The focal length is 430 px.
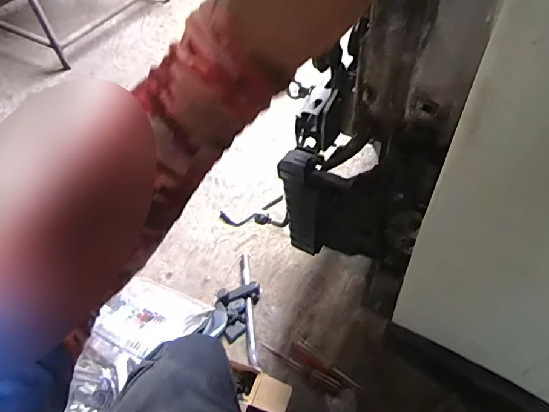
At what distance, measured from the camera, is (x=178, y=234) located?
1.235 meters

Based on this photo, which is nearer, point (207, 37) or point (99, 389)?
point (207, 37)

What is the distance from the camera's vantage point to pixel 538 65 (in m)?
0.250

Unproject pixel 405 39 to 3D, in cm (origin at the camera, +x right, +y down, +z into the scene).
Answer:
(12.2, -15.5, 39.7)

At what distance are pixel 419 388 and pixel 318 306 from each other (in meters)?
0.299

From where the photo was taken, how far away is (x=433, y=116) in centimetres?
38.4

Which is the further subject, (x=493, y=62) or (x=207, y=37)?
(x=493, y=62)

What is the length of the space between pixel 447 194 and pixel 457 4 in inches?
5.84

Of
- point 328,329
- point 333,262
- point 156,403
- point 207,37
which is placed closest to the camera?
point 207,37

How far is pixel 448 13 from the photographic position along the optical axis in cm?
31.4

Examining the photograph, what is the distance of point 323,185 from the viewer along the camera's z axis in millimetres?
515

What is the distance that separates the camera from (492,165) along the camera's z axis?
11.89 inches

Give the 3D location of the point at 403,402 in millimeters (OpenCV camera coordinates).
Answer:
(279, 426, 925)

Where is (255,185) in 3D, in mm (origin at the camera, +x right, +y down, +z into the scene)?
(-57, -63, 1355)

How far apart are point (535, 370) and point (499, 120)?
1.135 feet

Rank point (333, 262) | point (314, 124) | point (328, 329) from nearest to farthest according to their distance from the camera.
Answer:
point (314, 124) → point (328, 329) → point (333, 262)

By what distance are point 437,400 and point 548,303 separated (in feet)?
1.950

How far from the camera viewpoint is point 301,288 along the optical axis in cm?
112.1

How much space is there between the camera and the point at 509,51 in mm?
255

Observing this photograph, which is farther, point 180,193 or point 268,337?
point 268,337

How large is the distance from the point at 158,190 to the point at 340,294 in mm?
906

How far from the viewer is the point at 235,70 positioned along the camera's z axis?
22.4 cm

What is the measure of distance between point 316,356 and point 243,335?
0.180m
